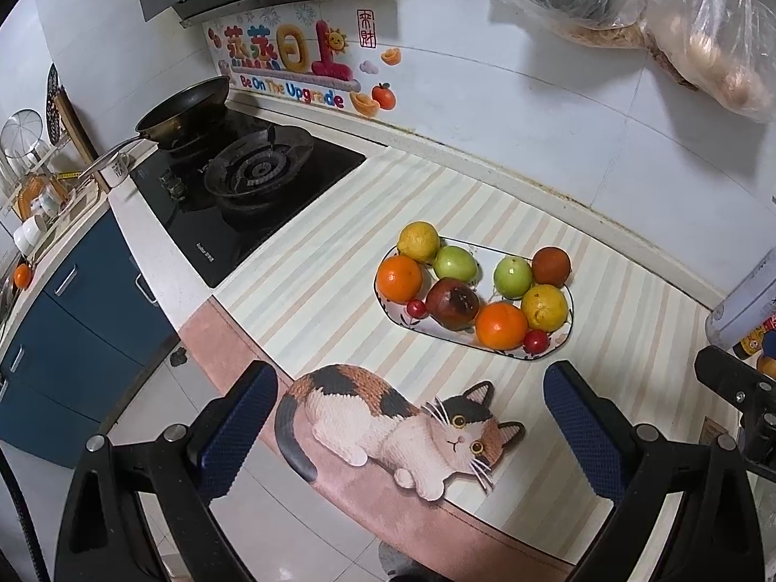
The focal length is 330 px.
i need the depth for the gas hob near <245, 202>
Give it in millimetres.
585 millimetres

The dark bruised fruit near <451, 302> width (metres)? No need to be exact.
0.06 metres

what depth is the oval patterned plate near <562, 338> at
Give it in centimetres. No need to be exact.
39 centimetres

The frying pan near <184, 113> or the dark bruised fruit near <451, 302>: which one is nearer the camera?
the dark bruised fruit

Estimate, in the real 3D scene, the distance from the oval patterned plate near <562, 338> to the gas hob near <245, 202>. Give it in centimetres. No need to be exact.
60 centimetres

